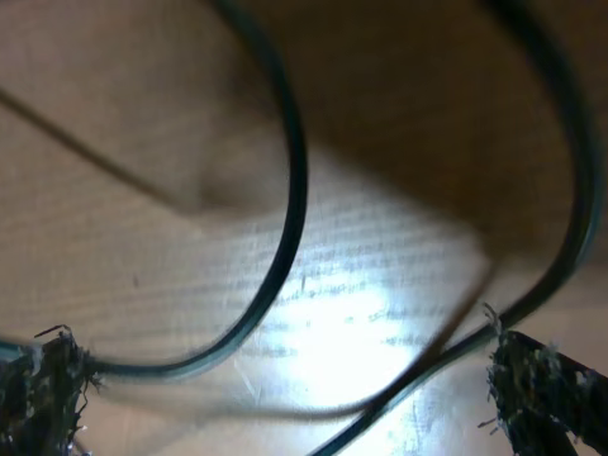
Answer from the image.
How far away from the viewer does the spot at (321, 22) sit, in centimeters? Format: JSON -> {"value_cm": 11.5}
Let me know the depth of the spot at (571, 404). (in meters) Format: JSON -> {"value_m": 0.070}
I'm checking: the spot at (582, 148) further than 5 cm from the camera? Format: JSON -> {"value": true}
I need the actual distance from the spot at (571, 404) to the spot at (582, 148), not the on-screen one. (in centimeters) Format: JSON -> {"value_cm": 7.2}
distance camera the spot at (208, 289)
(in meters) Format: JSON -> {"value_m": 0.145}
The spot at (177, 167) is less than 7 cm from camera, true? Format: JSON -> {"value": false}
